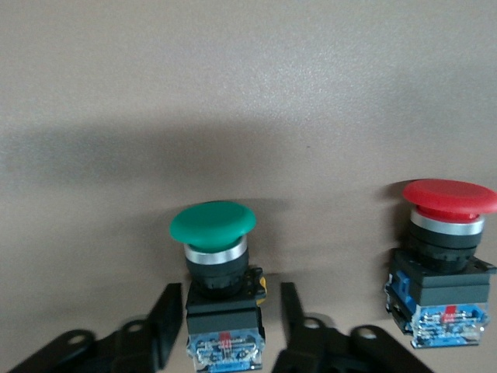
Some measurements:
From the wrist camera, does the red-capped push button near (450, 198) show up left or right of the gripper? Right, as far as I can tell.
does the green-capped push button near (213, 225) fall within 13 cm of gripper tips yes
